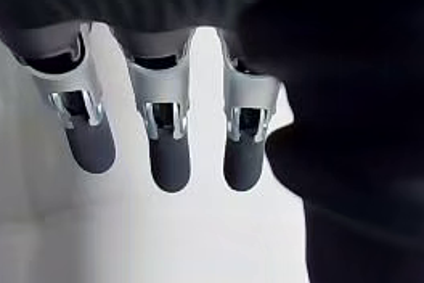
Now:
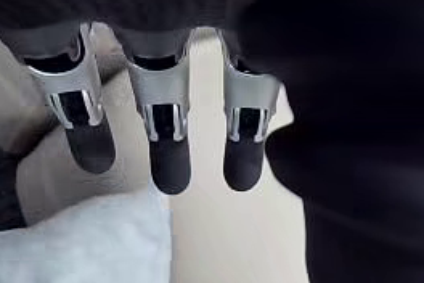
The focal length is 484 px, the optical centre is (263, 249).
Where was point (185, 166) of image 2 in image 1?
on the gripper
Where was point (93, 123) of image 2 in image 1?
on the gripper
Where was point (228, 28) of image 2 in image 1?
on the gripper
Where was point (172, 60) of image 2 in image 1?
on the gripper
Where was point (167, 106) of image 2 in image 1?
on the gripper
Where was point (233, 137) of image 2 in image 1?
on the gripper
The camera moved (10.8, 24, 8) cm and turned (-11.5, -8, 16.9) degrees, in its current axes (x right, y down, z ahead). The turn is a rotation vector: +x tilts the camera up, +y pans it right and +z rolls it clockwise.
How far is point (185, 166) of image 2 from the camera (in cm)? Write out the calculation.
Same point in image 1: it moves with the camera, so can't triangulate
Depth ≈ 18.7 cm
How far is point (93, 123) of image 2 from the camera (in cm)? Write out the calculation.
Same point in image 1: it moves with the camera, so can't triangulate
Depth ≈ 15.7 cm
